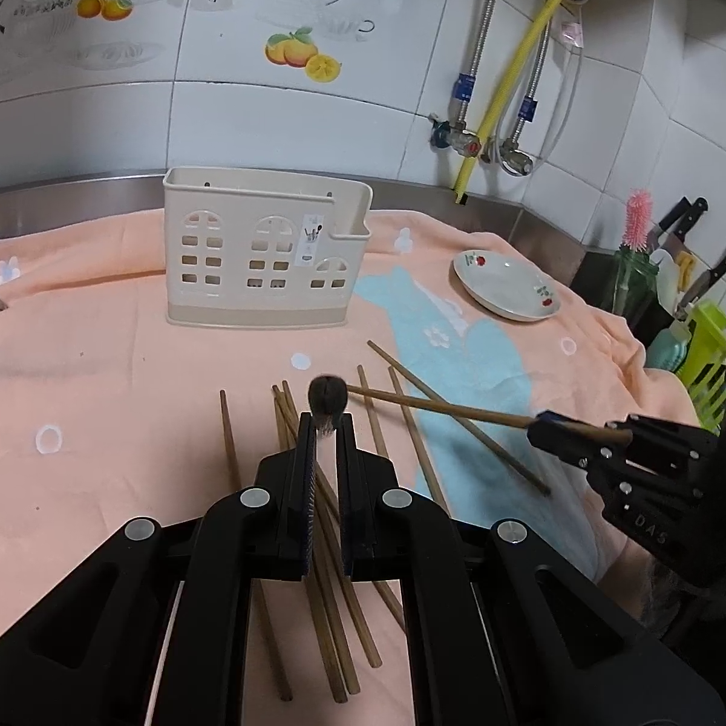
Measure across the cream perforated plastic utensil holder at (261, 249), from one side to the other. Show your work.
Actual size ≈ 15.6 cm
Opposite edges: (261, 327), (268, 171)
Size in pixels = √((268 - 261)² + (327 - 171)²) = 156 px
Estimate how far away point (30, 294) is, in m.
0.319
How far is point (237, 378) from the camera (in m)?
0.315
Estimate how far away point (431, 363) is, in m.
0.388
